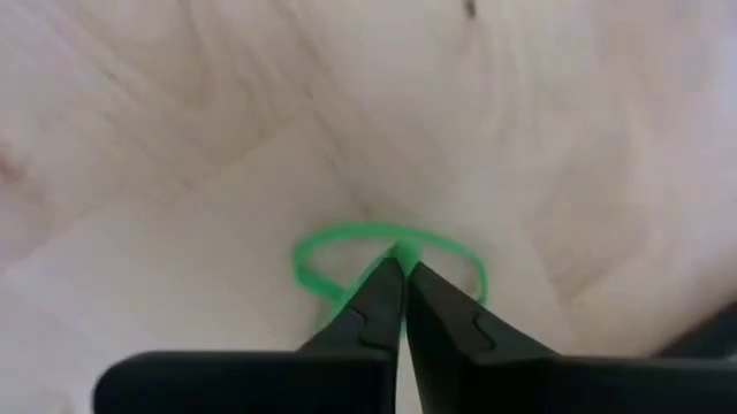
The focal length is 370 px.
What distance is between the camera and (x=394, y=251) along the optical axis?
127 millimetres

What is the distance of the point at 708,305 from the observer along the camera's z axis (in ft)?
0.577

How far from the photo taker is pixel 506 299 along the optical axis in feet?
0.479

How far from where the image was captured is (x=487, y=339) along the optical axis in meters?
0.062

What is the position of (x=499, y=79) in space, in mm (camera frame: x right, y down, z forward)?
(39, -40, 114)

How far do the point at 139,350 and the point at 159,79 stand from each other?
8.4cm

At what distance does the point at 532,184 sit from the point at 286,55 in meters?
0.091

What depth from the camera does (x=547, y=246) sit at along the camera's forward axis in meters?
0.142

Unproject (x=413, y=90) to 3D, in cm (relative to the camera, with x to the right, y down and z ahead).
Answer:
(1.3, -3.5, 11.0)

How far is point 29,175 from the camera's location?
95 mm

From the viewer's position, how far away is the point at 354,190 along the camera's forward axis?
11.6cm

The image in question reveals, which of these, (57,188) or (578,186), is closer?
(57,188)

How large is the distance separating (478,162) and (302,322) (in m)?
0.080

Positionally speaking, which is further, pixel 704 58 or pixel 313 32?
pixel 704 58

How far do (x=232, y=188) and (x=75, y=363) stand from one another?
0.075m

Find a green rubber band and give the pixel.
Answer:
(344, 244)

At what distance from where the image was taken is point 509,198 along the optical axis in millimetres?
130

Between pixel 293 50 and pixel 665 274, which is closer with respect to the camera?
pixel 293 50
